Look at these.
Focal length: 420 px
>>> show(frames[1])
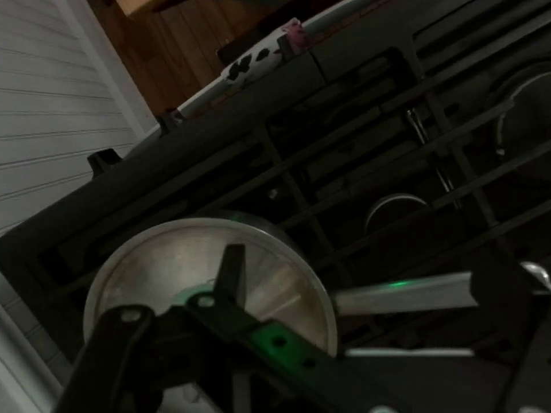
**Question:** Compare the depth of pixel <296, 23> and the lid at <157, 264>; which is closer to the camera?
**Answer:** The lid at <157, 264> sits closer.

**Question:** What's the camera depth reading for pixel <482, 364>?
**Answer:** It's 9.3 centimeters away.

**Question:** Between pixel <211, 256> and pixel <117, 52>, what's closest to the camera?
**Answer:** Pixel <211, 256>, by the look of it.

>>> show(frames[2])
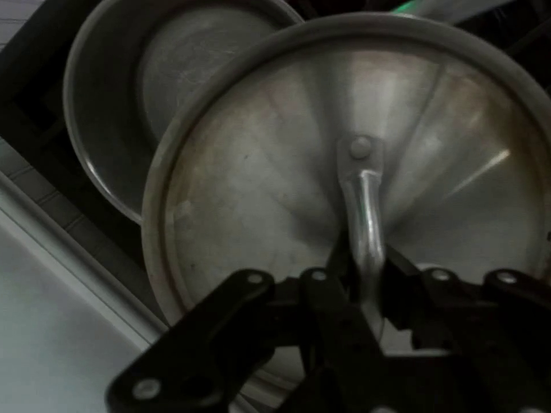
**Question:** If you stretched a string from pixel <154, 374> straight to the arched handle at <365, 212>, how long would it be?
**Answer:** The distance is about 9.8 centimeters.

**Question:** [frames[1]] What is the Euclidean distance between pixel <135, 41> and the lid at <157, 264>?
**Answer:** The distance is about 121.0 centimeters.

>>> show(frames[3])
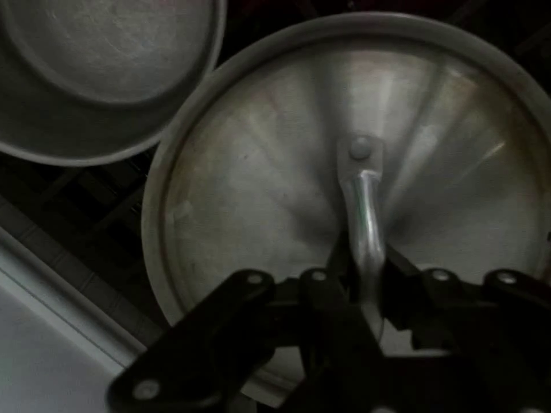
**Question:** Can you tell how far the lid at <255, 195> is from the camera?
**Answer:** Close to 18.4 centimeters.

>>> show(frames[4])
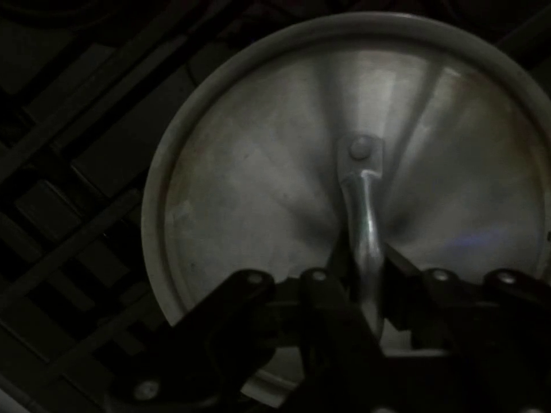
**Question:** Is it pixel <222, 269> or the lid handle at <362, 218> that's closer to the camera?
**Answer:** the lid handle at <362, 218>

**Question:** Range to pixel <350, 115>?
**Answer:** I'd estimate 17.4 centimeters.

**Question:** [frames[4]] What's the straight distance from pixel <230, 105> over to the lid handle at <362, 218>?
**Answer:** About 7.5 centimeters apart.

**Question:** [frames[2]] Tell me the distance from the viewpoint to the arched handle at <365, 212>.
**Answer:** About 15.8 centimeters.

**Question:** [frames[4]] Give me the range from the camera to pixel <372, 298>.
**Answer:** 11.6 centimeters from the camera.

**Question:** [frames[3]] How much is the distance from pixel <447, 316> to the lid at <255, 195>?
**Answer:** About 10.3 centimeters, straight-line.

